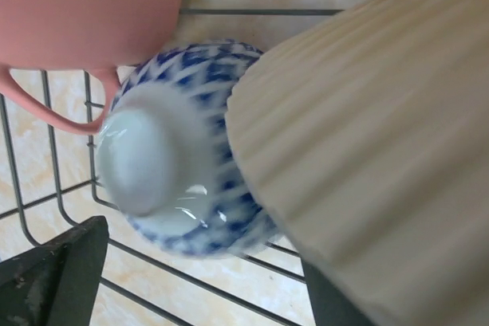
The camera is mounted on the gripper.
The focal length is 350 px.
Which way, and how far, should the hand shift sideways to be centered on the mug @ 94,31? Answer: 48 millimeters to the left.
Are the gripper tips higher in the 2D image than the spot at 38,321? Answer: Yes.
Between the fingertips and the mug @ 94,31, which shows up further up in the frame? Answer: The mug @ 94,31.
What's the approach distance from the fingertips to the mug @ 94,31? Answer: ~70 millimeters.
